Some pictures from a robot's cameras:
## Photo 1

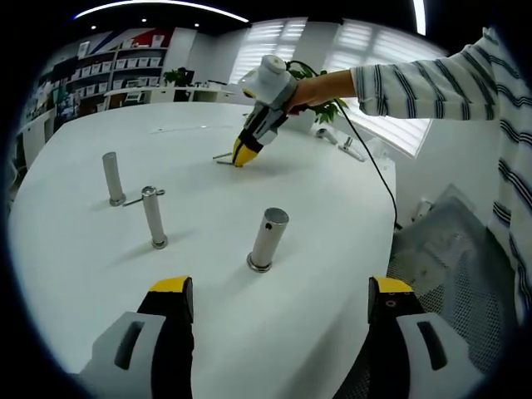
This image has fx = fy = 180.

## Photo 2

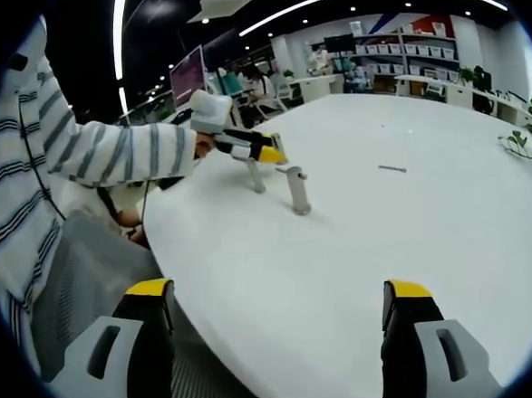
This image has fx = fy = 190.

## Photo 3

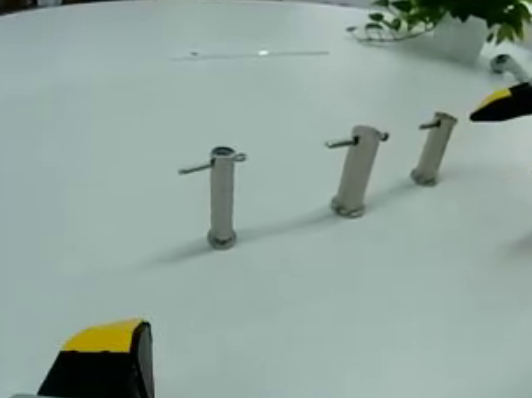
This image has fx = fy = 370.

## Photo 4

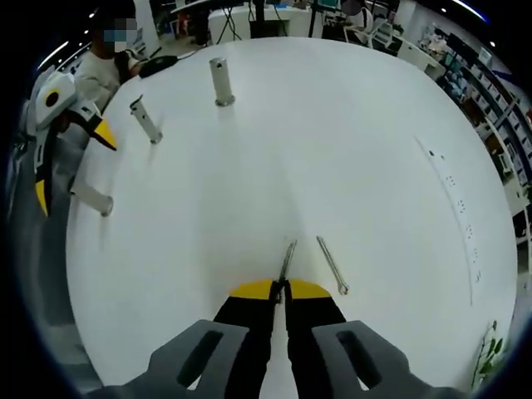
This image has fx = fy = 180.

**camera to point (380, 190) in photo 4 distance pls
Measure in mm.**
155 mm.

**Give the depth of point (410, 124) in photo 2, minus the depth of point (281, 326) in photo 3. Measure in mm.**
215 mm.

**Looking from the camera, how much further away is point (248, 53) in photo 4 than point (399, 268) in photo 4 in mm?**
150 mm.

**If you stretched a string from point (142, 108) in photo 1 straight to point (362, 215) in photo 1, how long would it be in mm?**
969 mm.

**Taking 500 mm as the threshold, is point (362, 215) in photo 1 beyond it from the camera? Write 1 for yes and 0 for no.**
0

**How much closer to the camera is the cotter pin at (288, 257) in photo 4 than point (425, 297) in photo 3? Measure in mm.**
79 mm.

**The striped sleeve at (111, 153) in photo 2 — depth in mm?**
227 mm.

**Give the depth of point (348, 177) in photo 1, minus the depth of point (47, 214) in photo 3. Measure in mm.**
254 mm.

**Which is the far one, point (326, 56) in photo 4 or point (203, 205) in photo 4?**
Point (326, 56) in photo 4.

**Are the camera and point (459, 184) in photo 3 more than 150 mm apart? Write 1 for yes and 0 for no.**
1

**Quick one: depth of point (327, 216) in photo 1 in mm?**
279 mm.

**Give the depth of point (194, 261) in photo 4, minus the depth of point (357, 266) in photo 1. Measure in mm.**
-79 mm.

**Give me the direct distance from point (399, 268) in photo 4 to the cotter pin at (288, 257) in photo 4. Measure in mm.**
109 mm.

